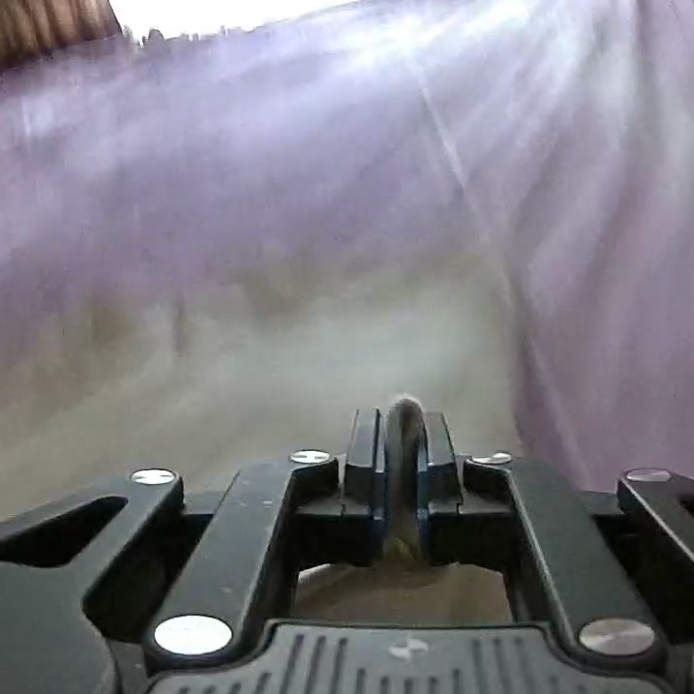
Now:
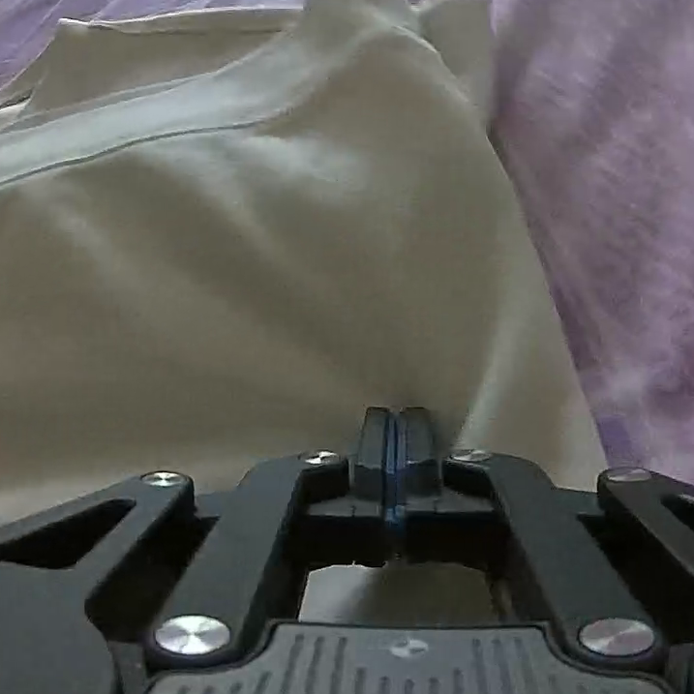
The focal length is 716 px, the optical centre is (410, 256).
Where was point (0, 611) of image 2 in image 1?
on the gripper
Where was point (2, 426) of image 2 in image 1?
hidden
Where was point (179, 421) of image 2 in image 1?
out of view
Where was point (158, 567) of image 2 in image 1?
on the gripper
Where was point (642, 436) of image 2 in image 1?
out of view
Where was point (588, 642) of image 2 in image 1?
on the gripper
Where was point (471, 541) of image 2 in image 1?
on the gripper
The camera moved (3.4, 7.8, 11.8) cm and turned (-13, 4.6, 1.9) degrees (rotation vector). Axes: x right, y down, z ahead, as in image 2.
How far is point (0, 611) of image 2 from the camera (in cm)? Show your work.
Match in image 1: it moves with the camera, so can't triangulate
Estimated depth: about 5.3 cm
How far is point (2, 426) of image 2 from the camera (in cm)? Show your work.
Match in image 1: hidden, so can't triangulate
Estimated depth: about 14.6 cm
